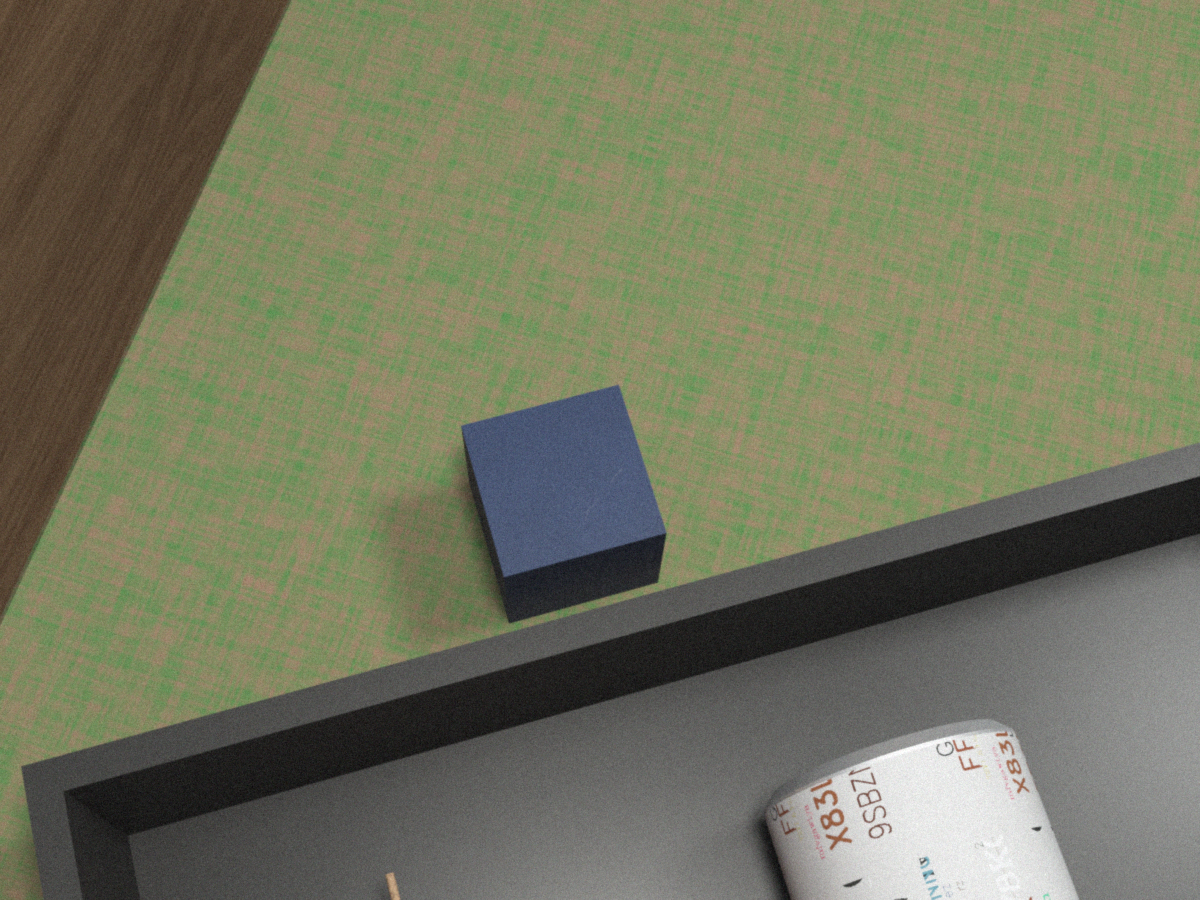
(1) What distance separates the block near (564,503) from the camera?
Solution: 506 millimeters
(2) Depth estimate for pixel (389,800), please.
Solution: 519 millimeters
(3) Checking: how far is the block near (564,503) from pixel (859,732)?
Solution: 117 millimeters
(4) Pixel (389,800) is how far from pixel (468,437)?
Solution: 112 millimeters
(5) What's the 3D distance pixel (200,505) to pixel (1127,637)?
Solution: 297 millimeters
